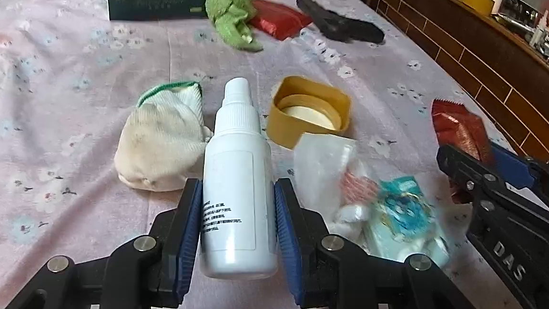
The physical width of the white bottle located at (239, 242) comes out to 2.6cm.
